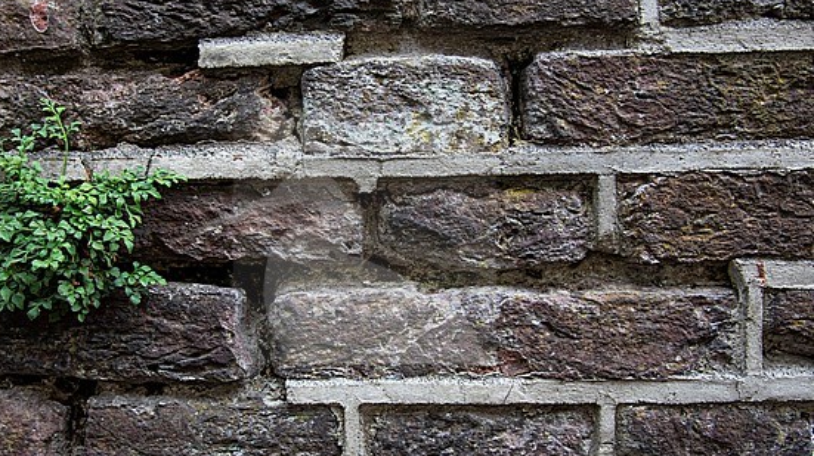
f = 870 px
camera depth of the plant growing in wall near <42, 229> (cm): 39.8
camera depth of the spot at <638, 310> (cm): 41.7
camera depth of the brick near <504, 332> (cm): 42.0
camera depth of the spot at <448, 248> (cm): 42.4
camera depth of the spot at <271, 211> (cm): 42.3
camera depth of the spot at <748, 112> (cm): 41.2
